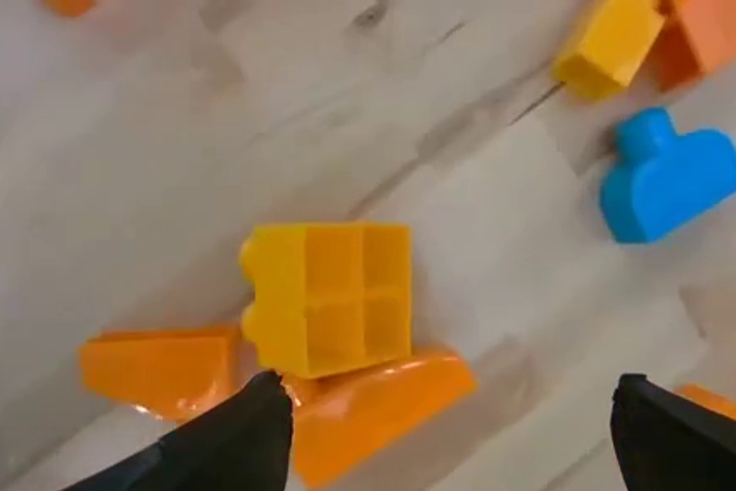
**Question:** In which direction and by how much should the end effector translate sideways to align with the yellow block at (332,299)?
**Answer:** Left 4 cm.

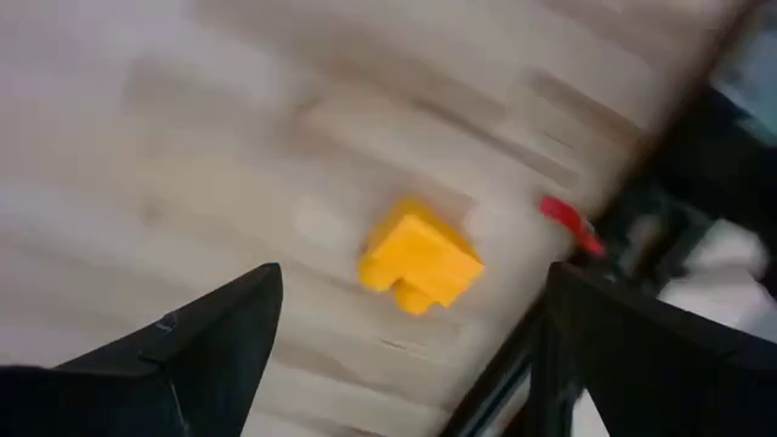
**Question:** In which direction and by how much should the end effector translate sideways to align with the red clamp at (571,227)?
**Answer:** Right 12 cm.

